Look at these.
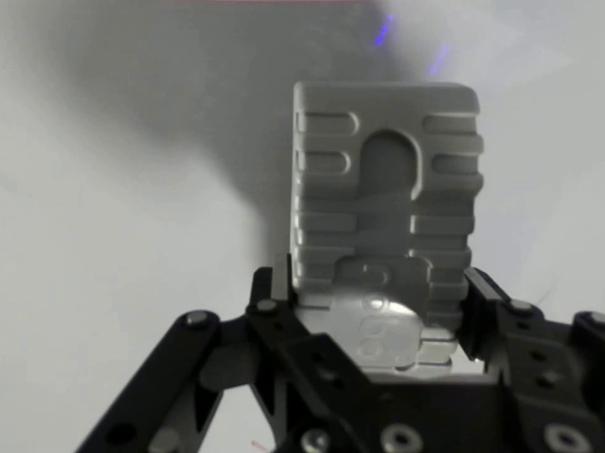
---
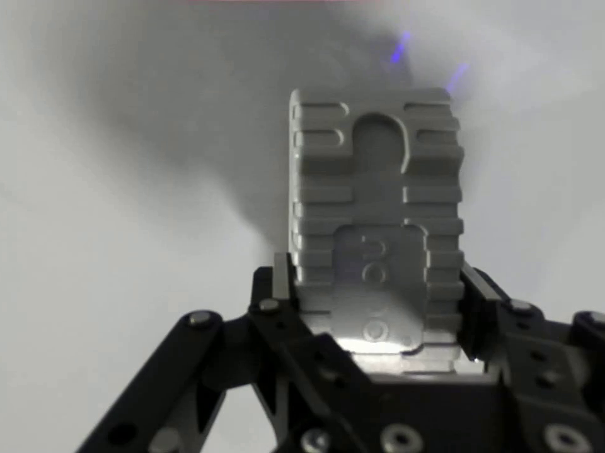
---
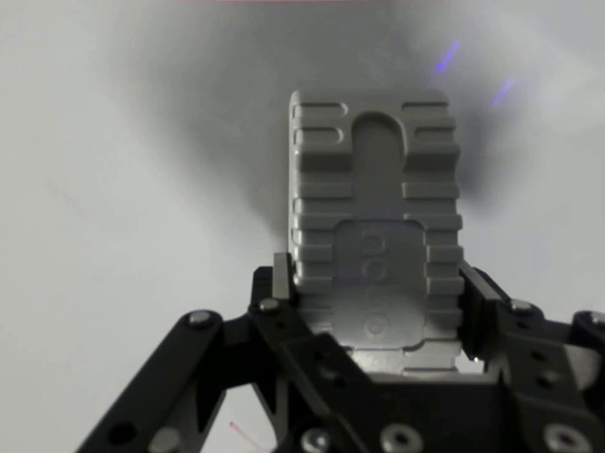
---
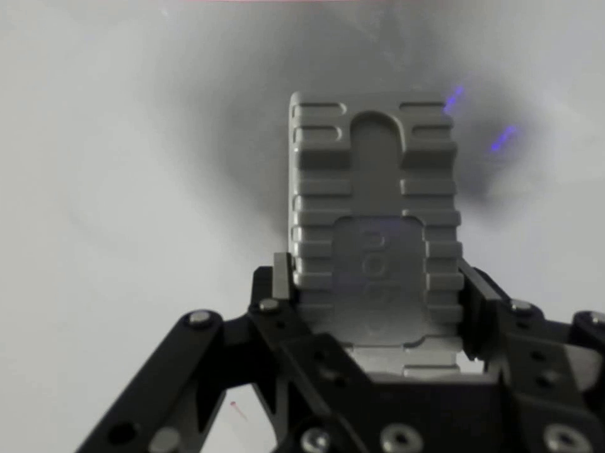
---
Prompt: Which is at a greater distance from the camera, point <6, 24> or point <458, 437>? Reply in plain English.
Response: Point <6, 24> is further away.

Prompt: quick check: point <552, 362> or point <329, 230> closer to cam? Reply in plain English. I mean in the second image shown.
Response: It's point <552, 362>.

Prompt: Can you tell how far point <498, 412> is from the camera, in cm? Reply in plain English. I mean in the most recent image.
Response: The depth is 8.9 centimetres.

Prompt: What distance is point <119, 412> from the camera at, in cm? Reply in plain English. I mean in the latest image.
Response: I'd estimate 8.3 centimetres.

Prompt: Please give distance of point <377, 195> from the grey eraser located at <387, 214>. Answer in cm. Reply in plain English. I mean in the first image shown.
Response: 0.7 centimetres or so.

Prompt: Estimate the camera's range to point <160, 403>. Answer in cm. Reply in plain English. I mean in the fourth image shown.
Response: Point <160, 403> sits about 8.6 centimetres away.

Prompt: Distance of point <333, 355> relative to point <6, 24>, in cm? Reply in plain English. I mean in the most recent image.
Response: It comes to 30.1 centimetres.

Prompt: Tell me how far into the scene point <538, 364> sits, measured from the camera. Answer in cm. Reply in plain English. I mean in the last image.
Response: Depth: 9.5 centimetres.

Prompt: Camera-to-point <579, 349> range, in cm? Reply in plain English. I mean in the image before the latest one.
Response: 11.5 centimetres, roughly.

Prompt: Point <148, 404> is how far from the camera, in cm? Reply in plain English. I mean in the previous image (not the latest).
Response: Point <148, 404> sits about 8.6 centimetres away.

